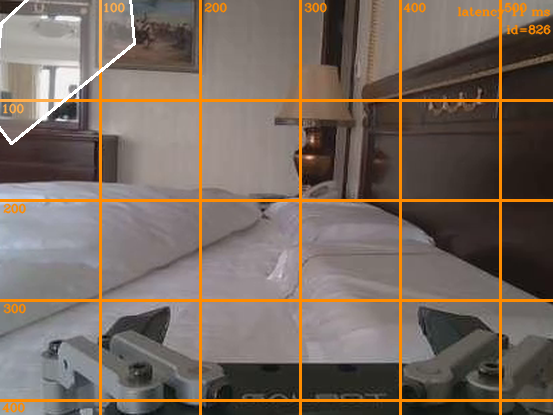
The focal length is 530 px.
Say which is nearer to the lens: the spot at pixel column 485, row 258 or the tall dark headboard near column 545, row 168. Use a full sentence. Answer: The tall dark headboard near column 545, row 168 is closer to the camera.
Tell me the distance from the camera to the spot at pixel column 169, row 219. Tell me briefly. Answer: It's about 1.38 m away.
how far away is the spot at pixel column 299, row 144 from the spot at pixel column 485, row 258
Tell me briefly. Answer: Approximately 2.99 m.
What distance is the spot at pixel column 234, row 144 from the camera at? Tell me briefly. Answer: About 4.17 m.
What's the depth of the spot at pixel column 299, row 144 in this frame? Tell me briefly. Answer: Around 4.21 m.
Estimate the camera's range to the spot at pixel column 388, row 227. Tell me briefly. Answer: 1.61 m.
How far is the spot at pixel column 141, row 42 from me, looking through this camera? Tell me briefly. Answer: Around 4.00 m.
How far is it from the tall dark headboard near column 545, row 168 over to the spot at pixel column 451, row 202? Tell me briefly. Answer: 0.45 m or so.
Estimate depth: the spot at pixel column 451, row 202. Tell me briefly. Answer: It's roughly 1.51 m from the lens.
